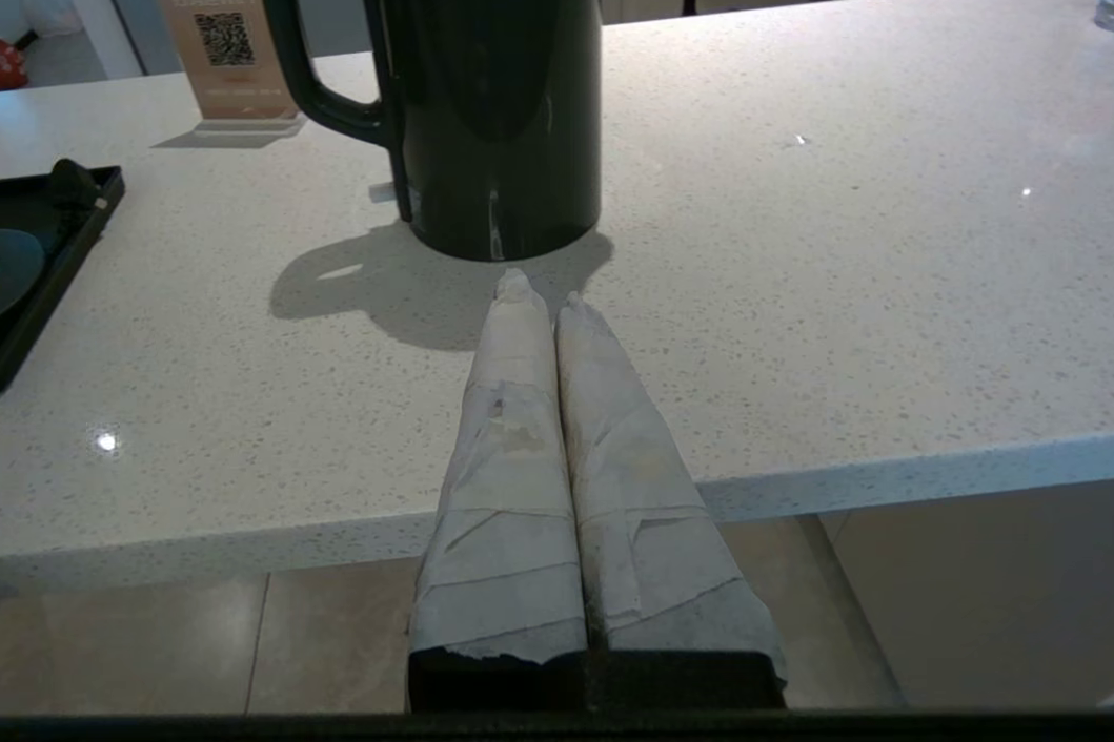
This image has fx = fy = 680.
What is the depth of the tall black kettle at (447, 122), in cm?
41.5
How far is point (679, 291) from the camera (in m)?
0.41
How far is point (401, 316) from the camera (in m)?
0.41
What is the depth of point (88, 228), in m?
0.49
